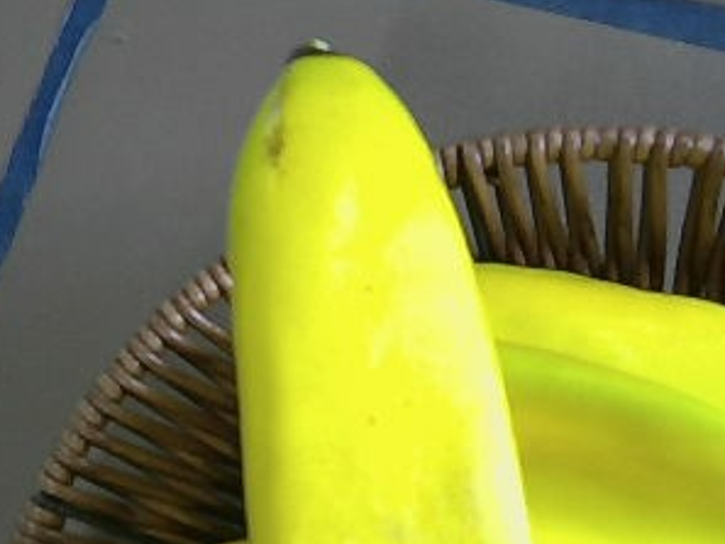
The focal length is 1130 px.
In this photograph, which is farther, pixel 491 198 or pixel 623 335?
pixel 491 198

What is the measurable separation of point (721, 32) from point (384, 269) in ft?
0.475

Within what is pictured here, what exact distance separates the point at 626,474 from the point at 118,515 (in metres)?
0.105

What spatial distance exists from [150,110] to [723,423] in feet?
0.542

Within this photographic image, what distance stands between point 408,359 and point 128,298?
0.147 meters

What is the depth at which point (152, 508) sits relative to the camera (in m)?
0.231

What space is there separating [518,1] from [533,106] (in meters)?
0.026

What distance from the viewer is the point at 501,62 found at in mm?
266

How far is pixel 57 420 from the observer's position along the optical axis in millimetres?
273

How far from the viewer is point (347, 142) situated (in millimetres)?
153

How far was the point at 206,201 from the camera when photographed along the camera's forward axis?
27.5 centimetres

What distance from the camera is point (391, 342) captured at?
0.142 metres

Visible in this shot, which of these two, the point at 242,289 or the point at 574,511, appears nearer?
the point at 242,289

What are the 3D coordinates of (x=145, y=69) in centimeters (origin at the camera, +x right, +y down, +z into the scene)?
(-5.5, -5.1, 28.6)

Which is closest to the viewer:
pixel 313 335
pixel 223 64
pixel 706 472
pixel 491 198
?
pixel 313 335

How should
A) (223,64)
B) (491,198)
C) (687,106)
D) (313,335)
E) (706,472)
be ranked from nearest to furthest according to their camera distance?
(313,335), (706,472), (491,198), (687,106), (223,64)

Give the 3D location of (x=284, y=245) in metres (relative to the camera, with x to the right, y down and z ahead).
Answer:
(-0.010, -0.004, 0.148)

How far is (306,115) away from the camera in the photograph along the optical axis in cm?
15.6

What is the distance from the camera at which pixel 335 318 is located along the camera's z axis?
0.470 ft

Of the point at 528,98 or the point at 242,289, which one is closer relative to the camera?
the point at 242,289

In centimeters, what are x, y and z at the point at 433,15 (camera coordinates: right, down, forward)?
(1.7, -6.1, 27.2)

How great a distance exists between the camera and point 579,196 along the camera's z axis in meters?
0.214
